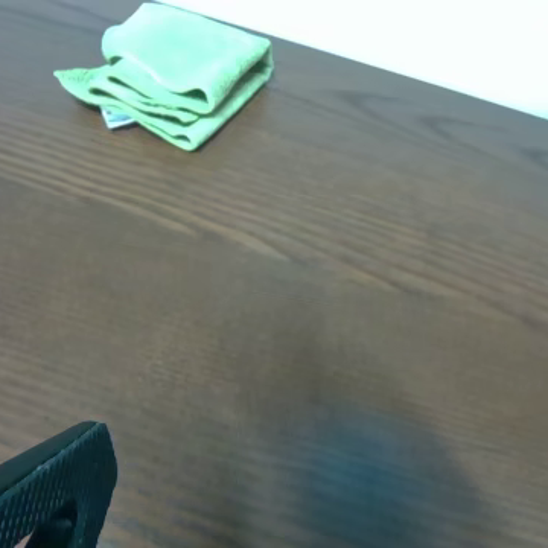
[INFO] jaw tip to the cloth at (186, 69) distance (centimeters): 37.8
